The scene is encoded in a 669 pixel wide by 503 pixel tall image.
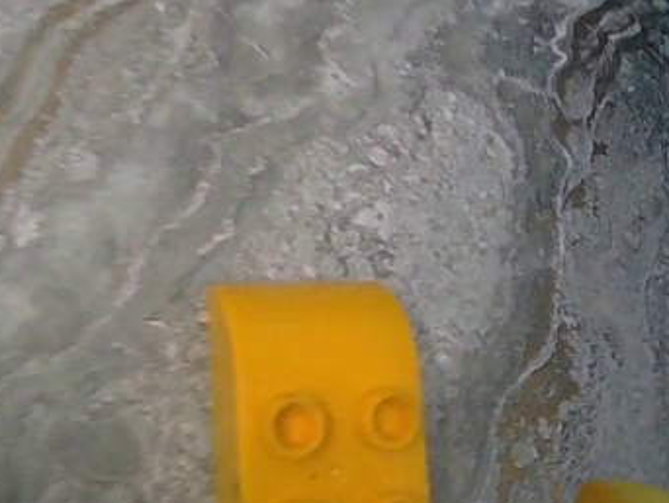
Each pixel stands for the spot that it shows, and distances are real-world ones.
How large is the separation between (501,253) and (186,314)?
67 mm

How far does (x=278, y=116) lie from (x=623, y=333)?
0.283ft

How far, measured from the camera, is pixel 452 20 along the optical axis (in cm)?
16.6

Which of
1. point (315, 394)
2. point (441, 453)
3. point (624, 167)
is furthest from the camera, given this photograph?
point (624, 167)

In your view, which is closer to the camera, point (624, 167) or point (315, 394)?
point (315, 394)

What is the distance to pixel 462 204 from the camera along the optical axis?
16.0 cm

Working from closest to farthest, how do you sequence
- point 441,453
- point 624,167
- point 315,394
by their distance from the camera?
point 315,394 → point 441,453 → point 624,167

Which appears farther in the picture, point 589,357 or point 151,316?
point 589,357

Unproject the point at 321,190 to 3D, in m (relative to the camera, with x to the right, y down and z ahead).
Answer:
(-0.003, -0.012, 0.148)

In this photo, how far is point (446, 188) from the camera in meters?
0.159

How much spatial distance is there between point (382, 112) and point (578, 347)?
0.063m

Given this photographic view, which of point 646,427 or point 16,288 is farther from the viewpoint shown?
point 646,427

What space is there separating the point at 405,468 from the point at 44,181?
0.078 m

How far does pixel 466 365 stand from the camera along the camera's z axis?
155mm

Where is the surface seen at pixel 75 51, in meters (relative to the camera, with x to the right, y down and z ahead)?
(-0.047, -0.036, 0.134)

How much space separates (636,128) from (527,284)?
48 mm

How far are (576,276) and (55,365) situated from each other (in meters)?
0.107

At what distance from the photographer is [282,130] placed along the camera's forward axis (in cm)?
14.7

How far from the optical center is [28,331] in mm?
124

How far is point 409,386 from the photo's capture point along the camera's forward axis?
0.128 meters

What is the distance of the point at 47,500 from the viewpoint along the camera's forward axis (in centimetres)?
12.2

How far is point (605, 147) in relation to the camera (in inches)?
6.90

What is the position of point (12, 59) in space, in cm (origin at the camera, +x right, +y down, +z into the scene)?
(-5.7, -3.4, 12.9)
